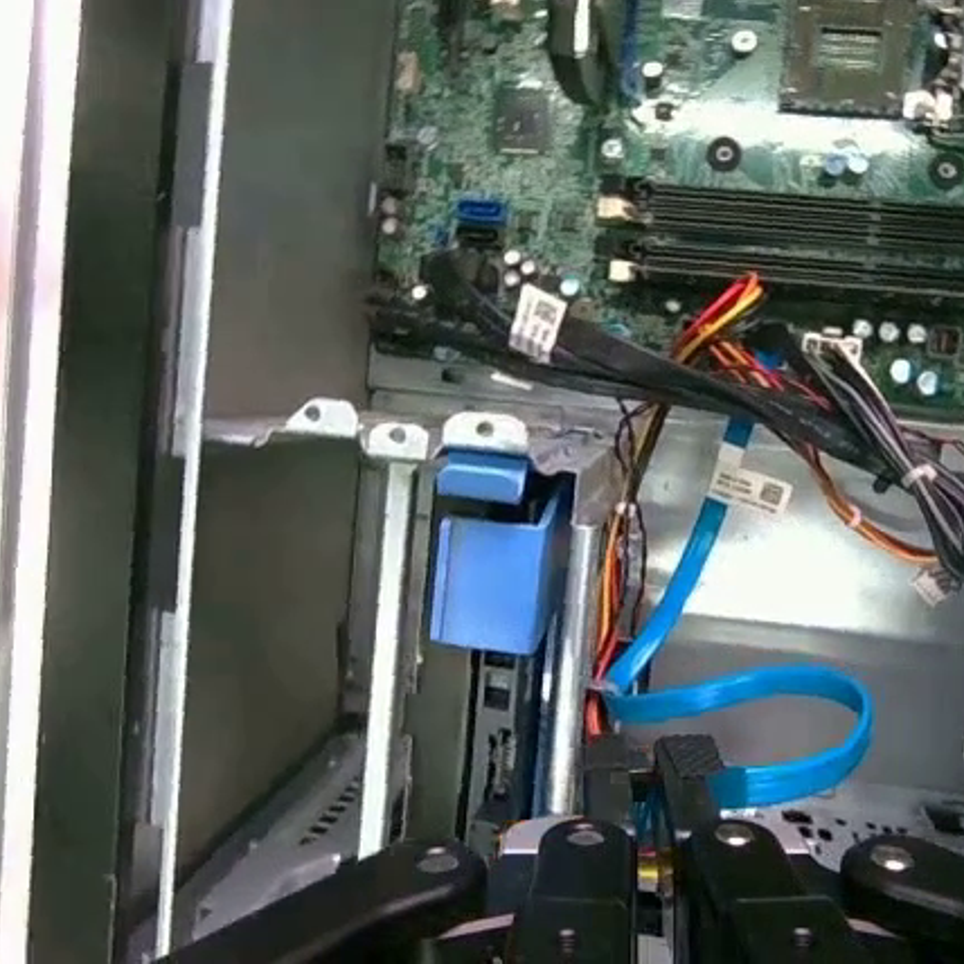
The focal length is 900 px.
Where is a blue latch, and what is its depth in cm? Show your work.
Position in the image: (498, 568)
Edges: (488, 649), (507, 456)
Size in the image = √((507 − 488)² + (649 − 456)²) = 194 px
True size ≈ 4.0 cm
Distance = focal length × true size ÷ size in the image = 900 × 4.0 ÷ 194 = 18.6 cm
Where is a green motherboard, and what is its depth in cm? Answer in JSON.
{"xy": [706, 125], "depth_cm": 30.8}
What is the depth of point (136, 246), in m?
0.168
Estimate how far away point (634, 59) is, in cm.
30.8
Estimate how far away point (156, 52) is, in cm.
16.6
